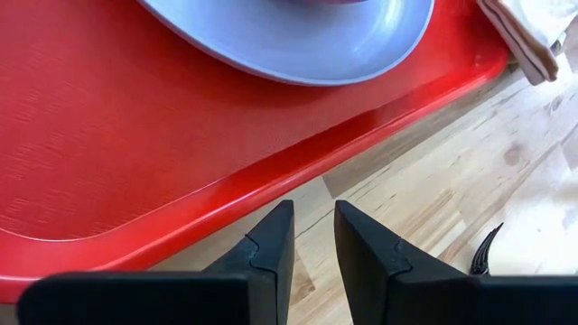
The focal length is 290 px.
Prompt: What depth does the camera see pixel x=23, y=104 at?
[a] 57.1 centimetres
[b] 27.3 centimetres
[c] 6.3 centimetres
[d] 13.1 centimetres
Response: [d] 13.1 centimetres

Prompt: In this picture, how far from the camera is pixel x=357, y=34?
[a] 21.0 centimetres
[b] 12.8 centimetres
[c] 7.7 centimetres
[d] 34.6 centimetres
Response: [a] 21.0 centimetres

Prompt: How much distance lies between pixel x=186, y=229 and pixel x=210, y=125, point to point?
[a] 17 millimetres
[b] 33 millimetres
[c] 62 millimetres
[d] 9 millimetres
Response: [c] 62 millimetres

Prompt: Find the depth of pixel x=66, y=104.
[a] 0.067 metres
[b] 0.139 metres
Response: [b] 0.139 metres

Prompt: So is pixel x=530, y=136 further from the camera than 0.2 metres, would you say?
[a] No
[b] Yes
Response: [b] Yes

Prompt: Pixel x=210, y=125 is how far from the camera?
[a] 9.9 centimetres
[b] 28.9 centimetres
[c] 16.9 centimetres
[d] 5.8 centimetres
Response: [c] 16.9 centimetres

